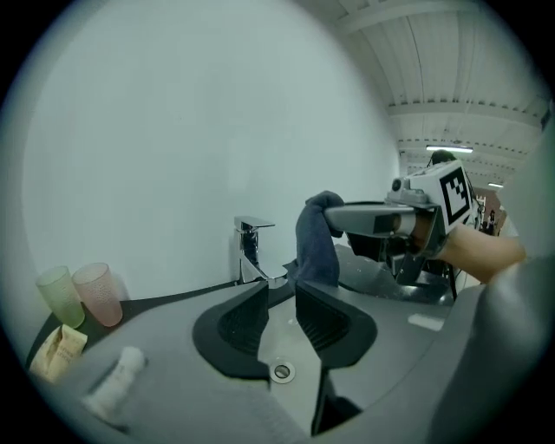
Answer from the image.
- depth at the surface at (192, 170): 222 mm.
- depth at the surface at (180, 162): 205 mm.
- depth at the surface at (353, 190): 694 mm.
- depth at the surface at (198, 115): 201 mm.
